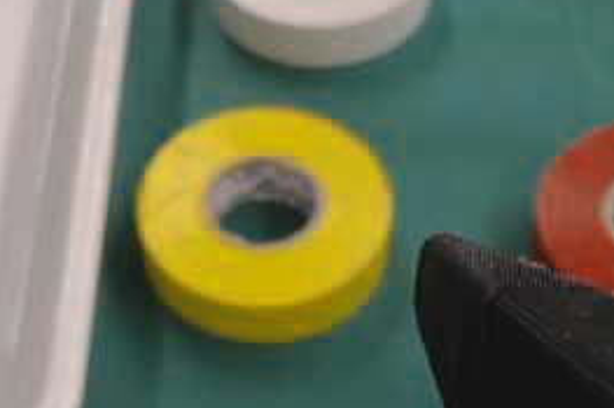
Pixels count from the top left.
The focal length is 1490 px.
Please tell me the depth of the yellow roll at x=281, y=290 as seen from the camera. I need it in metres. 0.413 metres
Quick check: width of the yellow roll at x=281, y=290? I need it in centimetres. 7.3 centimetres
